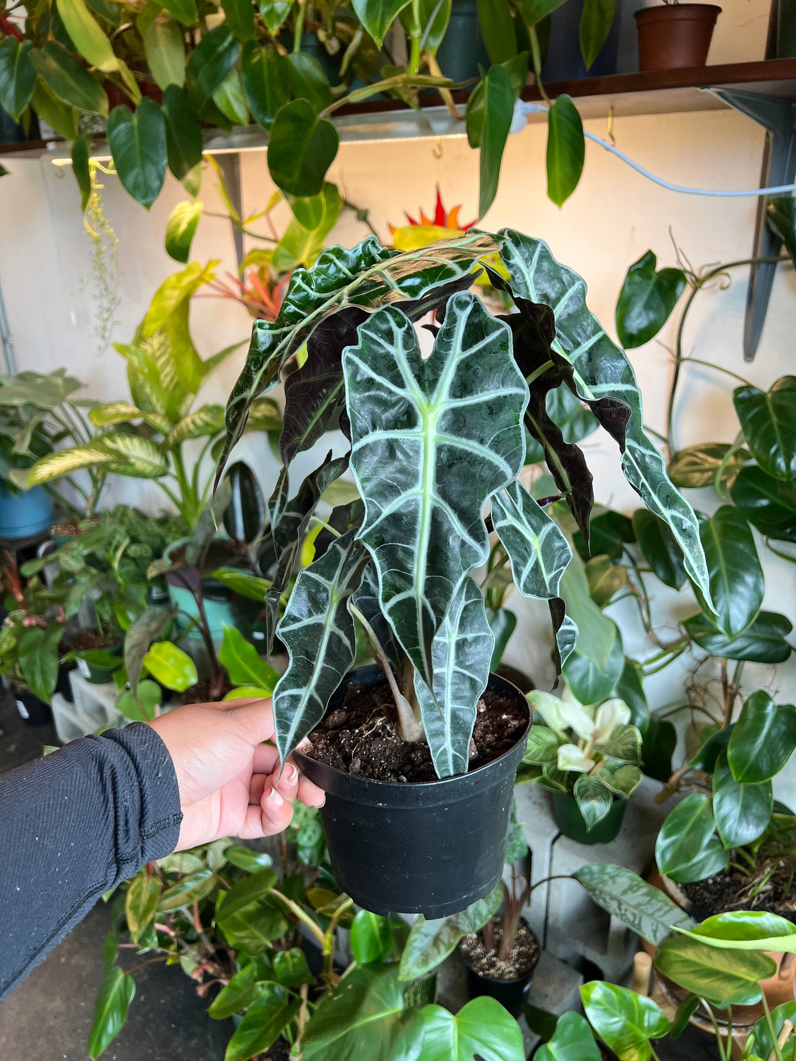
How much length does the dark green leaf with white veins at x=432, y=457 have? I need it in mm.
231 millimeters.
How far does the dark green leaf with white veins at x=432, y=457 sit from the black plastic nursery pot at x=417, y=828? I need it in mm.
322 millimeters.
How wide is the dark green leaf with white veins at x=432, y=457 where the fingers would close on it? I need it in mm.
101 millimeters.
